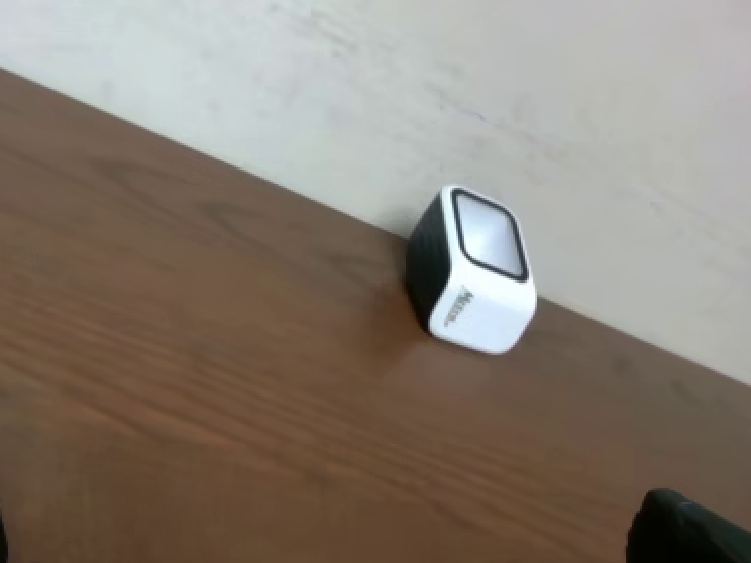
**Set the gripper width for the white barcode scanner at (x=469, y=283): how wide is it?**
~11.4cm

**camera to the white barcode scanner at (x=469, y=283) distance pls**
~50.7cm

